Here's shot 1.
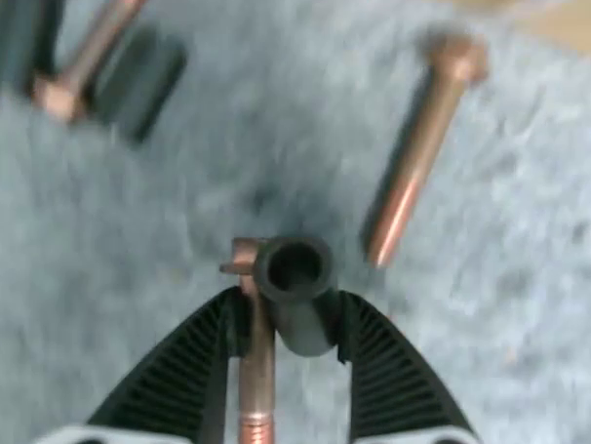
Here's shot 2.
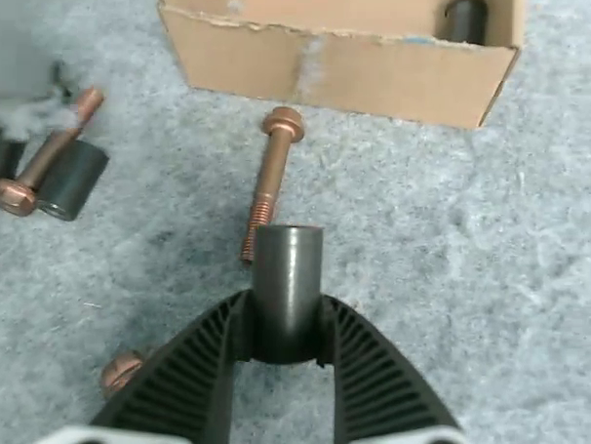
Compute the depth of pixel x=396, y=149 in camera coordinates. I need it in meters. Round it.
around 0.21 m
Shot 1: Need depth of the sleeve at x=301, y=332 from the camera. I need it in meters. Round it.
around 0.11 m
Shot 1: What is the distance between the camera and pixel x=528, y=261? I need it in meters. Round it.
around 0.14 m
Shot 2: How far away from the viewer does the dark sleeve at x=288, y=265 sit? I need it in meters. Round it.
around 0.11 m
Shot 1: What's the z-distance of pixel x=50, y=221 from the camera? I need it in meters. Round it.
around 0.15 m
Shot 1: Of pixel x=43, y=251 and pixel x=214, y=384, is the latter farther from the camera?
no
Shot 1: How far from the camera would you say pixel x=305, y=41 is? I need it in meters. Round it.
around 0.15 m
